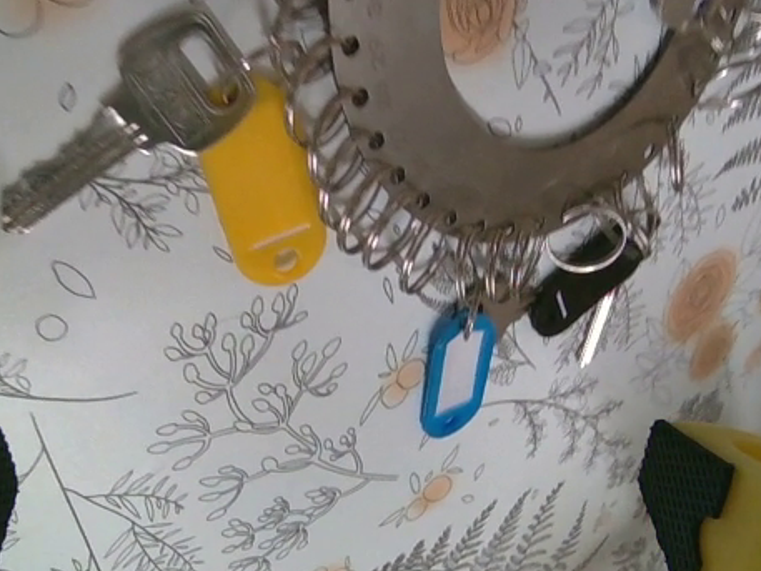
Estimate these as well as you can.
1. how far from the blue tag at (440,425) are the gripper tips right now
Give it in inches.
4.7 in
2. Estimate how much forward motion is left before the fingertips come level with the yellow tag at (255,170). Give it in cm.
5.7 cm
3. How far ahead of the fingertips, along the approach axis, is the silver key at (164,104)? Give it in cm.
4.9 cm
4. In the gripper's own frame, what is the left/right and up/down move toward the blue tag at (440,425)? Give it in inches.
right by 1.5 in / down by 2.9 in
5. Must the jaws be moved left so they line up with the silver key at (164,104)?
yes
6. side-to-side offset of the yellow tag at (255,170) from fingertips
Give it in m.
left by 0.014 m
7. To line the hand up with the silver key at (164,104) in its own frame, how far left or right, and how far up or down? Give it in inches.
left by 1.2 in / up by 1.5 in
